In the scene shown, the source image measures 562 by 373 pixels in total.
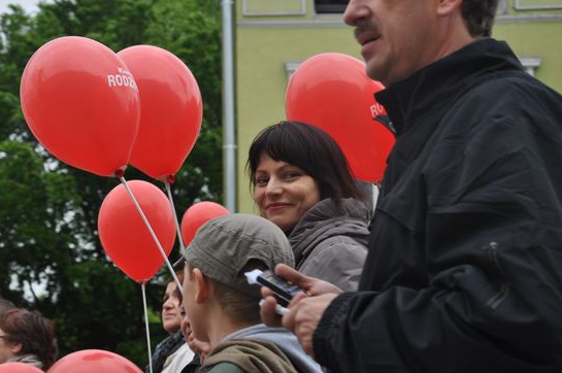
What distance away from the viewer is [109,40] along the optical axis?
882 inches

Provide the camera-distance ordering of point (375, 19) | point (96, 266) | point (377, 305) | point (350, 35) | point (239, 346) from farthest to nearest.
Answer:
point (96, 266)
point (350, 35)
point (239, 346)
point (375, 19)
point (377, 305)

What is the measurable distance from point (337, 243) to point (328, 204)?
1.17 feet

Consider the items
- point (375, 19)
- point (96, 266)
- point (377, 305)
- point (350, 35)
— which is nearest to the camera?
point (377, 305)

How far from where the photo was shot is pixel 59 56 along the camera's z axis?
4436mm

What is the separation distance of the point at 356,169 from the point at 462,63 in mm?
3168

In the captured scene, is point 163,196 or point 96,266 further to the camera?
point 96,266

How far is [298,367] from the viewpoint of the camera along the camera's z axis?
9.65 ft

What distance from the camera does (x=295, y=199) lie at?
392 centimetres

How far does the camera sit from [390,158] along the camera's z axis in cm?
211

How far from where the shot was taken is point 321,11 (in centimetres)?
1814

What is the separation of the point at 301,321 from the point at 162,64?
3234mm

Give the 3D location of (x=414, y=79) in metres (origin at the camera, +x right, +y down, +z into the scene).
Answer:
(0.27, -0.21, 2.11)

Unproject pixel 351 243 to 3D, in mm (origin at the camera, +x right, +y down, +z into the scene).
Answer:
(234, 191, 3484)

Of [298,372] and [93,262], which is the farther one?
[93,262]

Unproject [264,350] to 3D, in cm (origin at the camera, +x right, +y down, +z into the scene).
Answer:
(-4, 44, 278)

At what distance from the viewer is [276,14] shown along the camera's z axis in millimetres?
17499

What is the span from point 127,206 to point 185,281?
2695 mm

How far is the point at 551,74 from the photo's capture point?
16820 millimetres

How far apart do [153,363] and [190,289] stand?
2455 millimetres

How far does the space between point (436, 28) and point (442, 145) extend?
35cm

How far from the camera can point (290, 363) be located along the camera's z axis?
113 inches

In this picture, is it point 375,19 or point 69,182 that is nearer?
point 375,19
